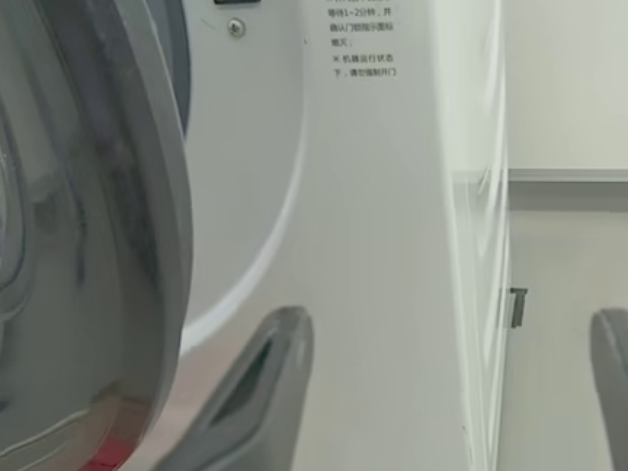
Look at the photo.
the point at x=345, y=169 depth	0.338 meters
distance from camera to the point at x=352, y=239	0.358 meters
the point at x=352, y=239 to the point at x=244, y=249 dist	0.069 meters
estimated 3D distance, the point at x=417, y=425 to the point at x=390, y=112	0.197 meters
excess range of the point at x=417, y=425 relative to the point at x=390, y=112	0.101 meters
